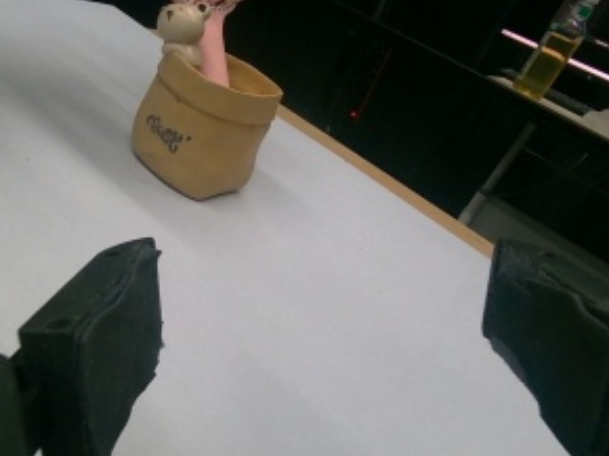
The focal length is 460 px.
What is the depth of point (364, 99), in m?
1.792
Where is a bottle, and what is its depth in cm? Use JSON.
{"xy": [559, 43], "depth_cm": 107.0}
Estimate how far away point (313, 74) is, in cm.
163.0
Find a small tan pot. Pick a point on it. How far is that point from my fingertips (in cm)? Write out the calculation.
Where the fingertips would meet: pixel (318, 262), depth ≈ 11.2 cm
Small tan pot: pixel (200, 125), depth ≈ 26.7 cm
Forward = object depth − fingertip depth = 26.7 − 11.2 = 15.5 cm
Right of the fingertips ≈ -5.7 cm
Down from the fingertips ≈ -7.1 cm
Straight-line distance = √(forward² + right² + down²) = √(15.5² + (-5.7)² + (-7.1)²) = 18.0 cm
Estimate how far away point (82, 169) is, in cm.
27.5
